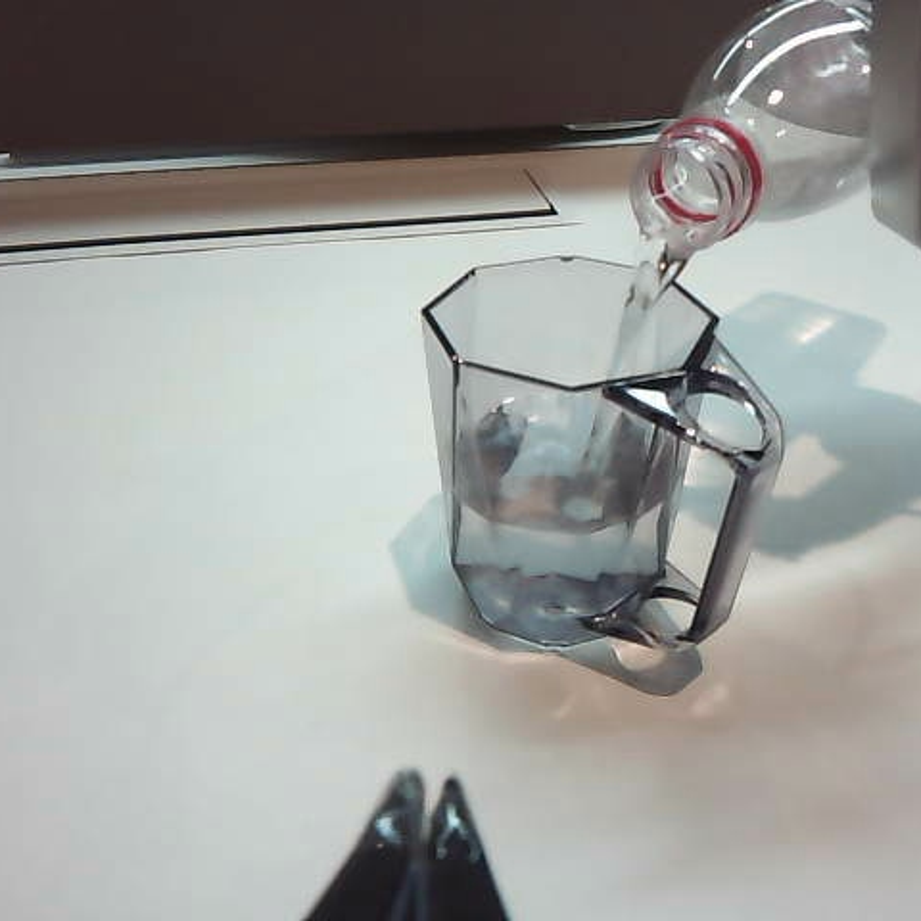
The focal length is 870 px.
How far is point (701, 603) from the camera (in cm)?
24.8
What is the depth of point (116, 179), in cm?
65.7
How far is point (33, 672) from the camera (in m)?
0.28
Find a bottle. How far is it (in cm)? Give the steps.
Position in the image: (764, 142)
Edge pixels: (727, 42), (792, 215)
Apparent size = √((792 − 727)² + (215 − 42)²) = 185 px
Physical size ≈ 5.6 cm
Distance = focal length × physical size ÷ apparent size = 870 × 5.6 ÷ 185 = 26.3 cm
